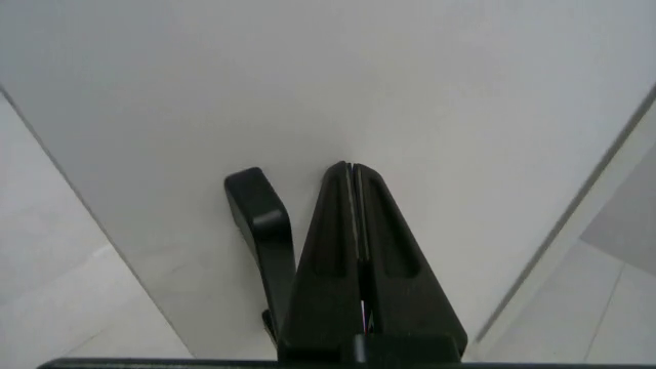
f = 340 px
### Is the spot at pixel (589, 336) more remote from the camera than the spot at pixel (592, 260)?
No.

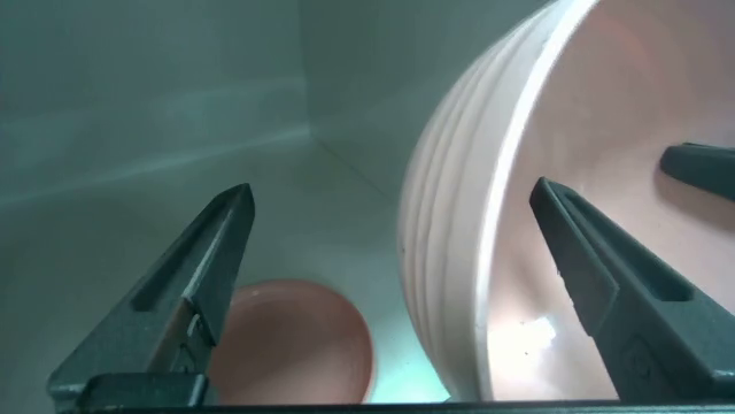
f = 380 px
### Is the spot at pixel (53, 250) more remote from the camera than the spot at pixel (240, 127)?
No.

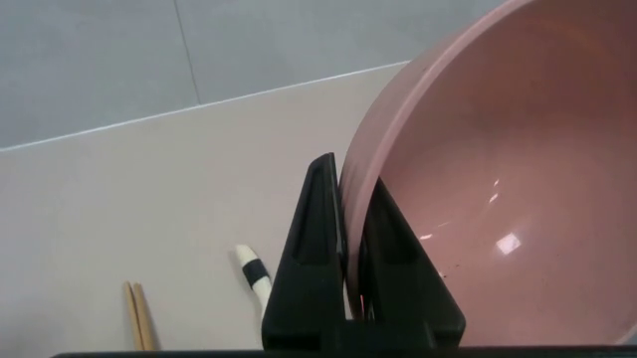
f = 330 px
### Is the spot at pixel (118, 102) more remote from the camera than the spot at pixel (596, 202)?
Yes.

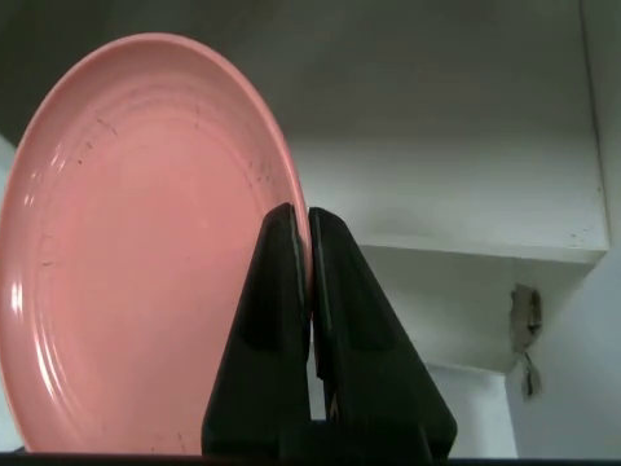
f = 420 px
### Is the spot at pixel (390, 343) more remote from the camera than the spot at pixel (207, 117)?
No.

